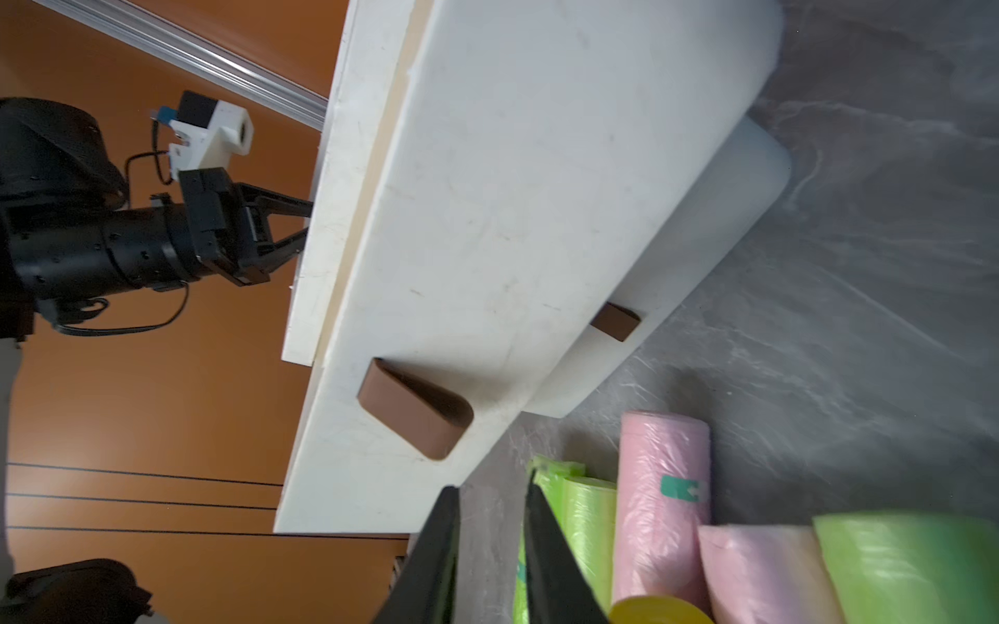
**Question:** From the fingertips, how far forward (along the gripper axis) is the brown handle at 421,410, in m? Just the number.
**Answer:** 0.024

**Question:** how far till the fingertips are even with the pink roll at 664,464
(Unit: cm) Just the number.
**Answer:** 7.5

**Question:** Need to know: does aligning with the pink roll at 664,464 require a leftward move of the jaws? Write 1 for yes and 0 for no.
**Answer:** 0

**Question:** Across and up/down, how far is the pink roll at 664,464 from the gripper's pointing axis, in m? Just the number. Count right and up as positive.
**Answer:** [0.095, -0.072]

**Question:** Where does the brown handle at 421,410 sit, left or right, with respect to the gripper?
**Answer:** left

